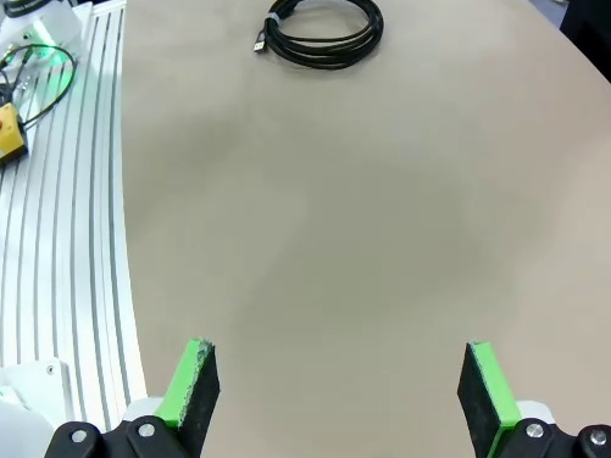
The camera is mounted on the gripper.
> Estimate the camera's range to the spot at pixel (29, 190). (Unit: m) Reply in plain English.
Looking through the camera, the spot at pixel (29, 190) is about 0.59 meters away.
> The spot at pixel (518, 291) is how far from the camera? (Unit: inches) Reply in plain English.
The camera sees the spot at pixel (518, 291) at a depth of 13 inches.
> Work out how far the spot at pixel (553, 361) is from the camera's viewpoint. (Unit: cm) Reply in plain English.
The spot at pixel (553, 361) appears at a camera distance of 29 centimeters.
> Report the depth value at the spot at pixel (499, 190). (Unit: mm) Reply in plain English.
From the viewpoint of this photo, the spot at pixel (499, 190) is 377 millimeters away.
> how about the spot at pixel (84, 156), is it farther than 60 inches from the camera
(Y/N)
N
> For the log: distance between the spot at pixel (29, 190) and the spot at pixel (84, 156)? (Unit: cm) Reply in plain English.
A string stretched from the spot at pixel (29, 190) to the spot at pixel (84, 156) would measure 10 centimeters.
